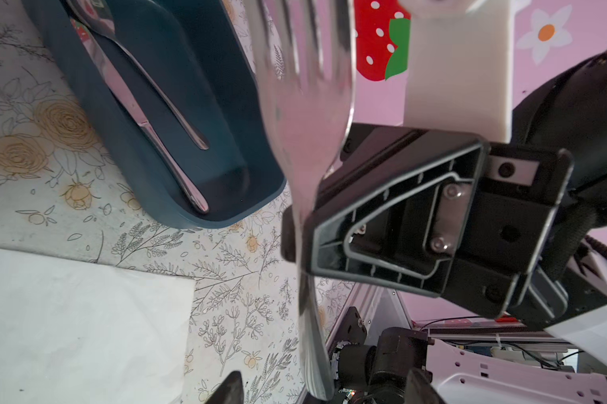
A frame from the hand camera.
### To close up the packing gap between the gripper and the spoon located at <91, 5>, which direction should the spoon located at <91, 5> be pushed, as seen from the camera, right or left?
Right.

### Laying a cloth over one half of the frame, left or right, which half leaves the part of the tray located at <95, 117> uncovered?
Right.

